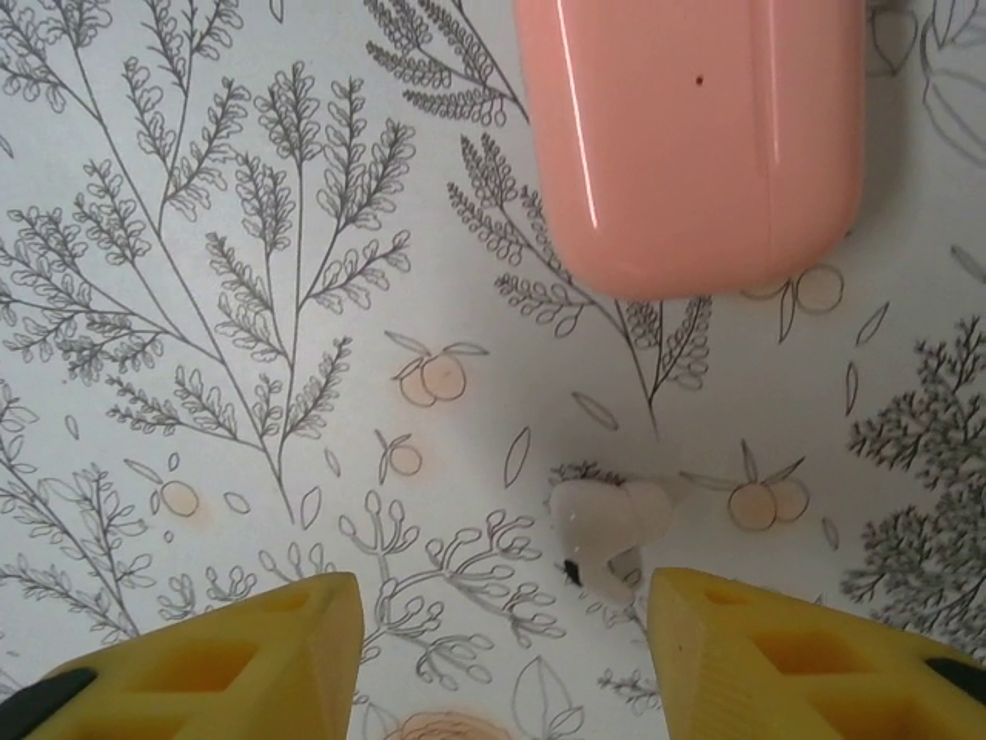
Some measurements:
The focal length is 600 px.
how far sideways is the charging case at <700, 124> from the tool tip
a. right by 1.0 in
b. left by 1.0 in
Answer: a
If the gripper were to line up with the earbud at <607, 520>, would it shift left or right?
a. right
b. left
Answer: a
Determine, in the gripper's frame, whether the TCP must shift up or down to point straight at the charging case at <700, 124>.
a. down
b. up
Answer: b
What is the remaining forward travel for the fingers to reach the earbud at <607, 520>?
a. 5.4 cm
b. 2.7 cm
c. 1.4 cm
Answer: b
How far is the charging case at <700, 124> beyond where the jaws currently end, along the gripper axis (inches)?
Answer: 0.6 in
